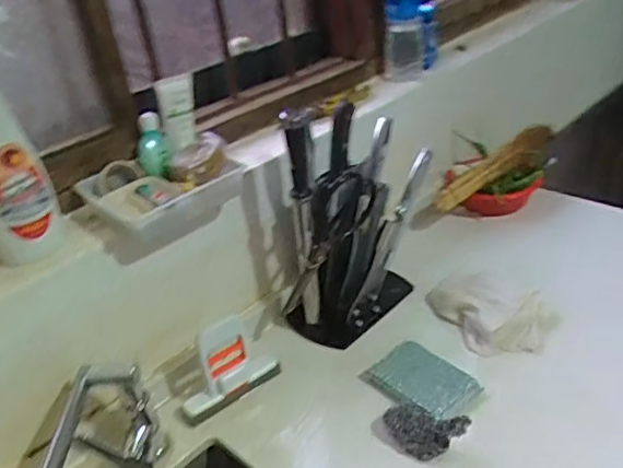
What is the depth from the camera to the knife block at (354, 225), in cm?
93.3
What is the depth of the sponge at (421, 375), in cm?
82.2
